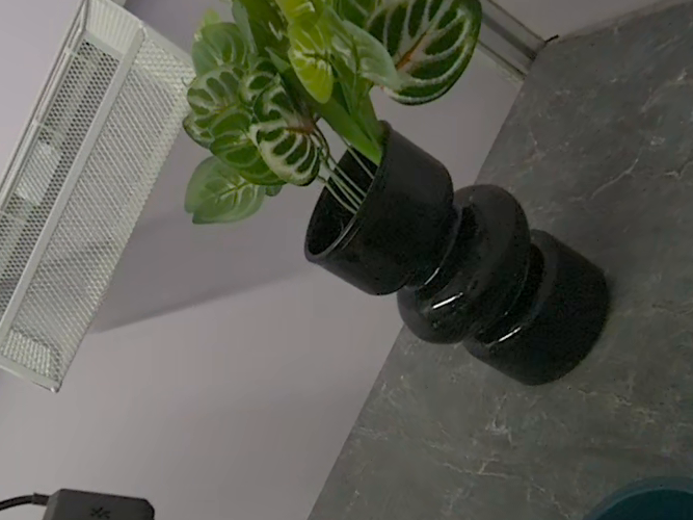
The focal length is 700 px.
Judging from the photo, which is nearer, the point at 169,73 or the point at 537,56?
the point at 169,73

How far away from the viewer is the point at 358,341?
745 millimetres

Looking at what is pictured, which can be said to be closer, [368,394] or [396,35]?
[396,35]

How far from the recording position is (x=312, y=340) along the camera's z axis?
28.83 inches

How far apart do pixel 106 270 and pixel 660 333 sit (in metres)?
0.378

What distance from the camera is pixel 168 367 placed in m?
0.689

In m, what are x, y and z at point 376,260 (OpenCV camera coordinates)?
(0.015, 0.003, 0.430)

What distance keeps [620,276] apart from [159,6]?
0.461 m

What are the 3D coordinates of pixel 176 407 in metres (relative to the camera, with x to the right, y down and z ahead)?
(-0.178, 0.143, 0.693)

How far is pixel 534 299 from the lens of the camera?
455 mm

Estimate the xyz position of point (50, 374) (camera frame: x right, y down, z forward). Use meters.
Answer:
(-0.231, 0.083, 0.511)

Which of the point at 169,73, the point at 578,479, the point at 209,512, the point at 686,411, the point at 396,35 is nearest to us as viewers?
the point at 396,35

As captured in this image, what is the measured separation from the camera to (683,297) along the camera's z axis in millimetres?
430

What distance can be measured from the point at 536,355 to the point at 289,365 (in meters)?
0.321

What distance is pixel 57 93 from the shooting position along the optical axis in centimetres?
51.8

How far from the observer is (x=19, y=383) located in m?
0.637

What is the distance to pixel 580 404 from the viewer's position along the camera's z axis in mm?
455

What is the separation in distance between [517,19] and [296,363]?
37.7 cm

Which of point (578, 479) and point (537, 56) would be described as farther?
point (537, 56)

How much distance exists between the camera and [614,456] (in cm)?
41.2

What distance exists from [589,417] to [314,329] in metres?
0.344

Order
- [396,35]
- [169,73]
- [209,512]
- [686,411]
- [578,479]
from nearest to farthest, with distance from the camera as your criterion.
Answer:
[396,35] → [686,411] → [578,479] → [169,73] → [209,512]

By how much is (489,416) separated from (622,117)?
0.746 feet
